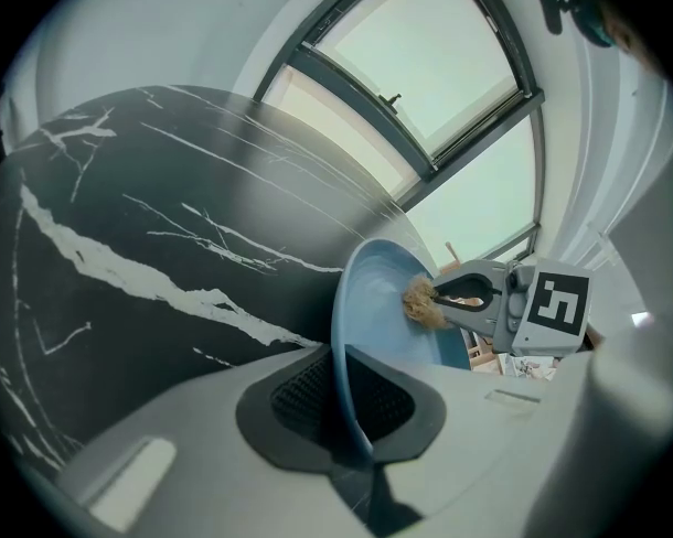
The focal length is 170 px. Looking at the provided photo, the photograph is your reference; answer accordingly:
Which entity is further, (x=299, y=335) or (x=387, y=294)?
(x=387, y=294)

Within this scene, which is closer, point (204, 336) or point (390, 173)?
point (204, 336)

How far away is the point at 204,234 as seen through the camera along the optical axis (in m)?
0.094

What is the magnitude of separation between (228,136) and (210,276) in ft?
0.654

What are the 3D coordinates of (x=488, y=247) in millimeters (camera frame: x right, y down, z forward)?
(1798, -248, 1564)

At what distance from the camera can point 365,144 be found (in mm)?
701

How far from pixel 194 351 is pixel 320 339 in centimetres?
7.9

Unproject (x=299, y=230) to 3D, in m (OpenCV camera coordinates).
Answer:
(-0.036, -0.037, 0.156)

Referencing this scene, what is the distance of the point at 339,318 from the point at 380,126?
2.773 ft

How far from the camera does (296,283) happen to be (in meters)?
0.124

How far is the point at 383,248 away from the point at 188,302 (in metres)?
0.176

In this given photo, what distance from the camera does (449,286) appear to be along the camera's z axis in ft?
0.642

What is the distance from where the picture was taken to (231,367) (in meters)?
0.071

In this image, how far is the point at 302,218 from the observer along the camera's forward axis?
168 mm

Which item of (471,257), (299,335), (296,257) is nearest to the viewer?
(299,335)

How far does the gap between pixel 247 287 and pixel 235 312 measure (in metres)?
0.018

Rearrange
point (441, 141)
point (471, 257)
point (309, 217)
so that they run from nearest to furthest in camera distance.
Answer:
point (309, 217), point (441, 141), point (471, 257)

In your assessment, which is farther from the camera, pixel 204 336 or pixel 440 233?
pixel 440 233

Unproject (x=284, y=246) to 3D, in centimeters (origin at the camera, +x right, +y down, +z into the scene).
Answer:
(-4.4, -1.9, 13.4)

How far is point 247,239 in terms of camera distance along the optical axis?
0.376 feet

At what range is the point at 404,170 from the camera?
0.822 m

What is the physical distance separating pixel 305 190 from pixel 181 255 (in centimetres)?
16.1

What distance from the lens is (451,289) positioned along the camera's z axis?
19.8 cm
